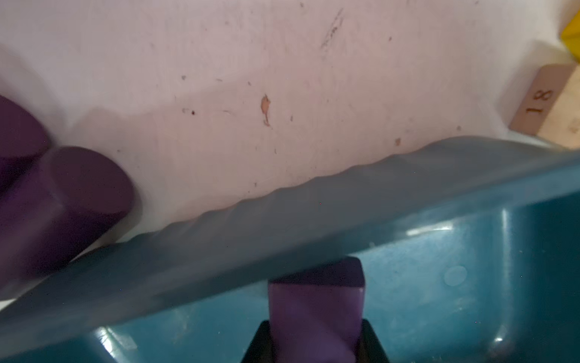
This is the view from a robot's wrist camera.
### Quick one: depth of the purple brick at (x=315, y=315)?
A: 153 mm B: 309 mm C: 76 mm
C

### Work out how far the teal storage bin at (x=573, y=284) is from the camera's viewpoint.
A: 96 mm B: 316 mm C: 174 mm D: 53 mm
A

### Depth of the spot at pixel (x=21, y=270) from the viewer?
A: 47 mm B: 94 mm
B

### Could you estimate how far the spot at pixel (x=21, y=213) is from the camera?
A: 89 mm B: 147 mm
A

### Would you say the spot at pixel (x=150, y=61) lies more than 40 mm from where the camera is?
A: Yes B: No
A

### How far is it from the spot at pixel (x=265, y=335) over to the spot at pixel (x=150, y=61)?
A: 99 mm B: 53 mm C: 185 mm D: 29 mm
A

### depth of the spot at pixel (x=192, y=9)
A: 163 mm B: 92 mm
B

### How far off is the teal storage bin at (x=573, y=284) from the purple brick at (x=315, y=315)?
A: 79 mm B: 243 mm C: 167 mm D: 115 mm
D

